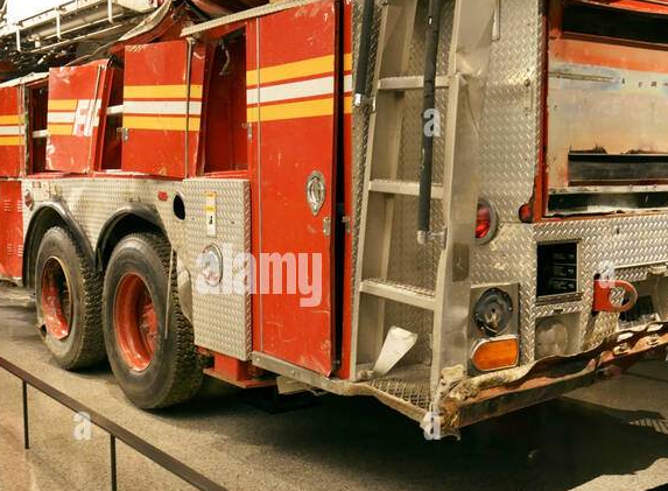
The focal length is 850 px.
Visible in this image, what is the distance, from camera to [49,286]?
688cm

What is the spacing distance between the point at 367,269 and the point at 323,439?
5.46 ft

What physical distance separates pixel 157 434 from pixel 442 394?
7.62 feet

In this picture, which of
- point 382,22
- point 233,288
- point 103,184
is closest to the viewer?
point 382,22

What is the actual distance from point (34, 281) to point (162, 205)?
240cm

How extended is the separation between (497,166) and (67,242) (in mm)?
3744

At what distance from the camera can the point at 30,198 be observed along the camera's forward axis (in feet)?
22.7

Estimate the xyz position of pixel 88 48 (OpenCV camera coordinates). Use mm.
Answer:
(-2088, -1648, 7251)

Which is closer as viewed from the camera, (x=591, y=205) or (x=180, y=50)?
(x=591, y=205)

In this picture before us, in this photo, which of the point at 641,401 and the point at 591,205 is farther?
the point at 641,401

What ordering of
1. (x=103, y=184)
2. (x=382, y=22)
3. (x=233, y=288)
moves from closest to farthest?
(x=382, y=22)
(x=233, y=288)
(x=103, y=184)

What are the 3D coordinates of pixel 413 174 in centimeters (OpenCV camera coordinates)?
(34, -30, 388)

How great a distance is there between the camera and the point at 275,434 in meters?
5.21

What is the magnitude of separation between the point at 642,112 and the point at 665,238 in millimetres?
617

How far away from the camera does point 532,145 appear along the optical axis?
146 inches

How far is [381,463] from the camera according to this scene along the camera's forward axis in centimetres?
471

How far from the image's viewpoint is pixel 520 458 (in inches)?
191

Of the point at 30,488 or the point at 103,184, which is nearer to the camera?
the point at 30,488

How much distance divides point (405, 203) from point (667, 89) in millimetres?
1467

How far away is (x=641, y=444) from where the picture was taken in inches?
203

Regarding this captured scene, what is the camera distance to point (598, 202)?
158 inches

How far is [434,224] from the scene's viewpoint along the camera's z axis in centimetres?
374

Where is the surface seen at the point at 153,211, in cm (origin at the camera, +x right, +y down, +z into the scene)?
(-113, -20, 526)
